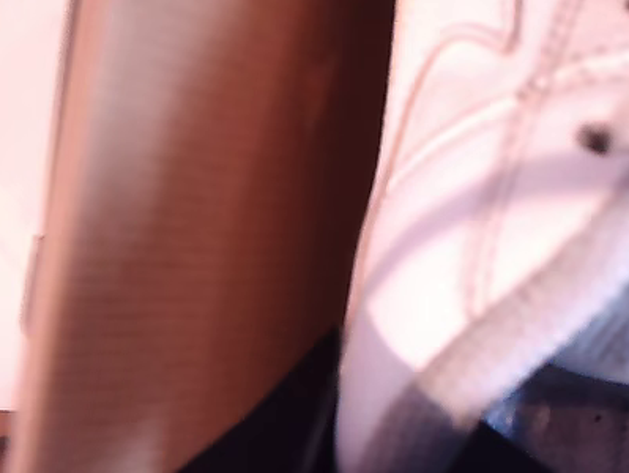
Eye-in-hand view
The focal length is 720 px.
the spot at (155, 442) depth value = 162 mm
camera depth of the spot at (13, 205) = 325 mm
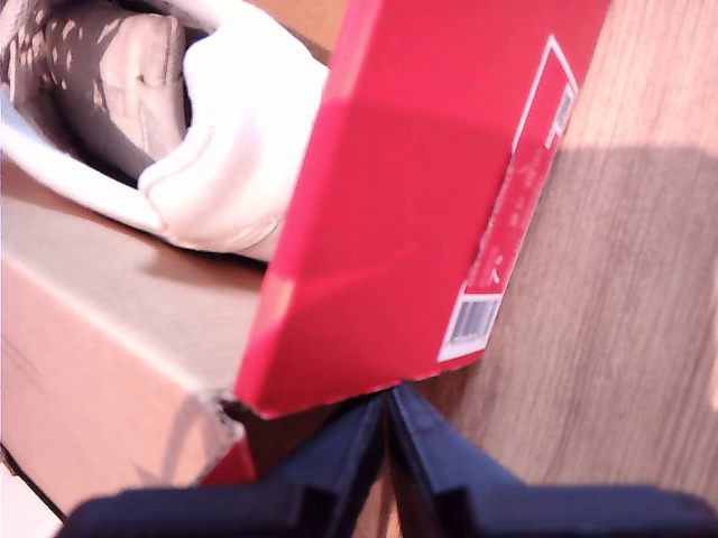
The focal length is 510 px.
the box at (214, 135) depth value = 133 mm
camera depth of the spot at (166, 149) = 207 mm
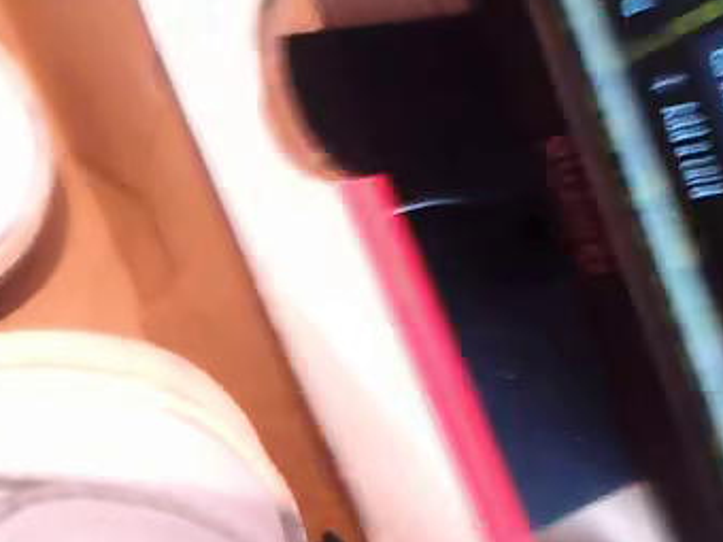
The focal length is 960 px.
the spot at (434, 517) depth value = 192 mm
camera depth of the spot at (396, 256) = 191 mm
